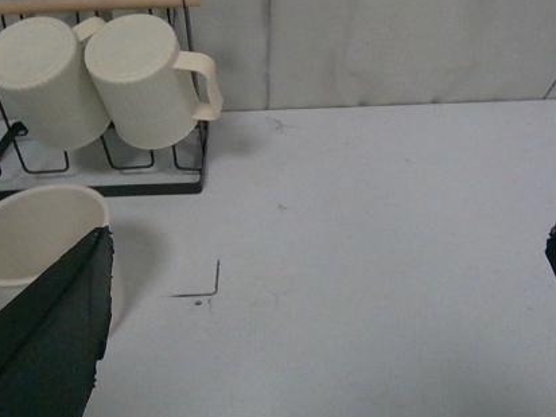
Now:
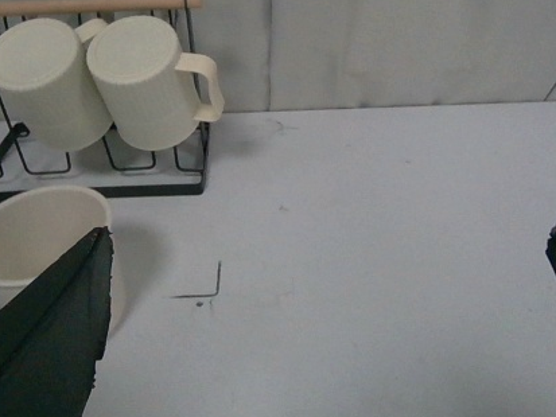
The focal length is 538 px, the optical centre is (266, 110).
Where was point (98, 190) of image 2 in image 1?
[97, 189]
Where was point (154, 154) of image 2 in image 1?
[152, 152]
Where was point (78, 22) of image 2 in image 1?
[76, 20]
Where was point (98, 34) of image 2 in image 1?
[97, 32]
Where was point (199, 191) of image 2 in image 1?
[198, 190]
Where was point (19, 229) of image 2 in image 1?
[17, 228]
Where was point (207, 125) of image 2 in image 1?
[206, 124]
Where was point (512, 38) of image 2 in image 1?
[511, 36]
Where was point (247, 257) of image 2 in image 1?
[245, 256]
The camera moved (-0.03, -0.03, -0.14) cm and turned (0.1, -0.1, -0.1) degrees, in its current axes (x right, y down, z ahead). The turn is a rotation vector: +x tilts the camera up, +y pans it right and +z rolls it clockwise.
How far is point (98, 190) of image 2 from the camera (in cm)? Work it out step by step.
In image 1: (97, 189)
Lens distortion: small
Corrected for the turn = (97, 189) rotated by (-0.1, 0.1, 0.1) degrees = (98, 190)
Parallax in x = 98 - 98 = 0 px, too small to triangulate
Depth by eye ≈ 51.2 cm
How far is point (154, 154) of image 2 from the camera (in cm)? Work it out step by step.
In image 1: (152, 152)
Lens distortion: small
Corrected for the turn = (152, 152) rotated by (-0.1, 0.1, 0.1) degrees = (153, 153)
Parallax in x = 153 - 154 = -1 px, too small to triangulate
Depth by eye ≈ 52.7 cm
